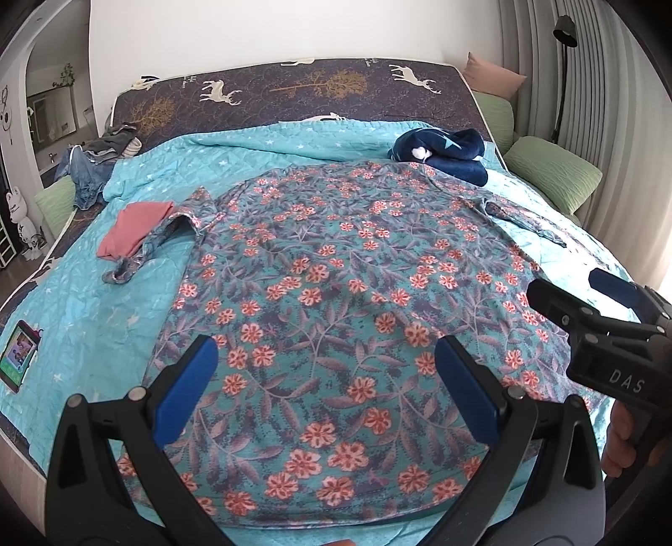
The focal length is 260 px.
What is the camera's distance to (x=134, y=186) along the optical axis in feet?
2.383

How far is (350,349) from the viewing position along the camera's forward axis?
0.178 m

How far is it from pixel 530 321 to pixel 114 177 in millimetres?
1255

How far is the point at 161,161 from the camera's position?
805 mm

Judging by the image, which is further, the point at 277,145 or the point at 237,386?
the point at 277,145

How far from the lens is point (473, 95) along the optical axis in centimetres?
94.6

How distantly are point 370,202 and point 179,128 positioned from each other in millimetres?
1050

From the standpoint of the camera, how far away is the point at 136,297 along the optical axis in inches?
10.11

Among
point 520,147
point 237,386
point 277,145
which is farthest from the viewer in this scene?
point 520,147

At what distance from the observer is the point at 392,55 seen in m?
1.008

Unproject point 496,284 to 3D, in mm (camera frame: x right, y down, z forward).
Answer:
(173, 18, 221)

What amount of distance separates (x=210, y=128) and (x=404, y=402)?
3.823 ft

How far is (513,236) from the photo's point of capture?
0.992 feet

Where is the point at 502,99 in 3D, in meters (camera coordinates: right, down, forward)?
(0.987, -0.932, 0.962)

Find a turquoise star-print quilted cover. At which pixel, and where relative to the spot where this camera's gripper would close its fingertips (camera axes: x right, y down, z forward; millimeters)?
(235,151), offset (-309, -432, 665)

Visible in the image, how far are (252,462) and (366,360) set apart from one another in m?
0.103

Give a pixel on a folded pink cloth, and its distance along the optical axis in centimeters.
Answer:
[132,229], 48.0 centimeters

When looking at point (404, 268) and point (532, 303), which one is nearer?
point (532, 303)

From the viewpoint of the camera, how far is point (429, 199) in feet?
1.298
